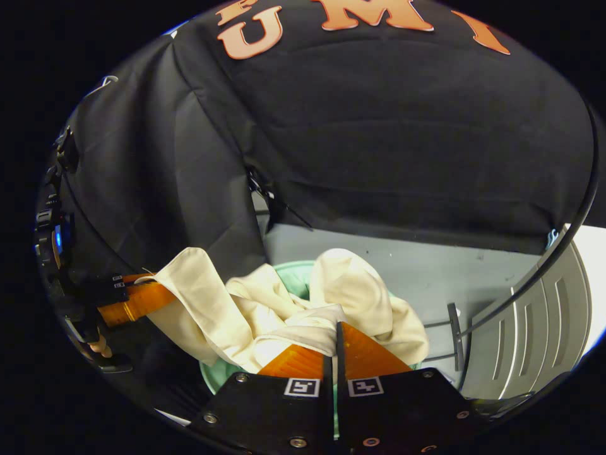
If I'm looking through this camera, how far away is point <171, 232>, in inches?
~30.9 in

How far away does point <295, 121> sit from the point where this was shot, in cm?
~75.0 cm

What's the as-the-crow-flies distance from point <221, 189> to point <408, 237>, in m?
~0.994 m

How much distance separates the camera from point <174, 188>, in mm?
~783 mm

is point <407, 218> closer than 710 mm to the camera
no

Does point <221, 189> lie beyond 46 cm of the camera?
yes

